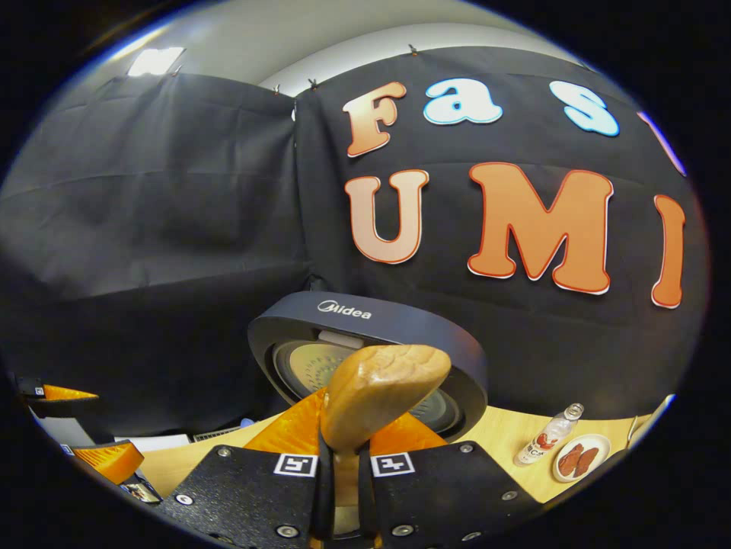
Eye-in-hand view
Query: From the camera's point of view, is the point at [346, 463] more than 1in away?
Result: Yes.
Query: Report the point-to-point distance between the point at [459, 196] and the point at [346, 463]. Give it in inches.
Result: 24.4in.
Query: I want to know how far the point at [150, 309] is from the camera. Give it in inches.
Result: 19.5in.
